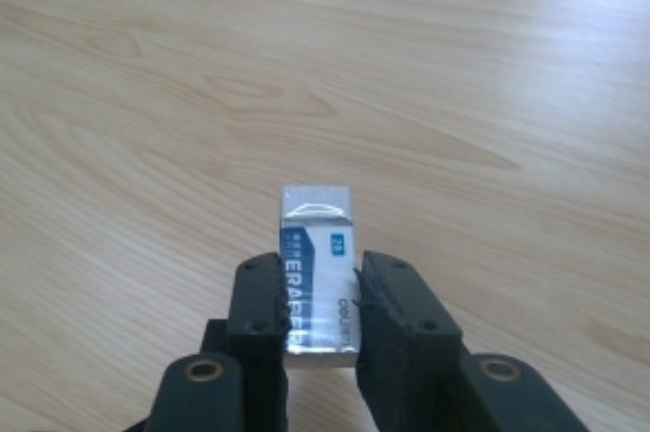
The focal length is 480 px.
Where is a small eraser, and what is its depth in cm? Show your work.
Position in the image: (318, 238)
Edge pixels: (288, 278), (357, 275)
Apparent size = sqrt((357 - 288)^2 + (278 - 275)^2) = 69 px
Physical size: about 1.3 cm
Distance = focal length * physical size / apparent size = 480 * 1.3 / 69 = 9.0 cm
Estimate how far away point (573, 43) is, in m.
0.202
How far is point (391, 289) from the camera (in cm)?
8.5
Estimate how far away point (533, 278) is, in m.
0.151
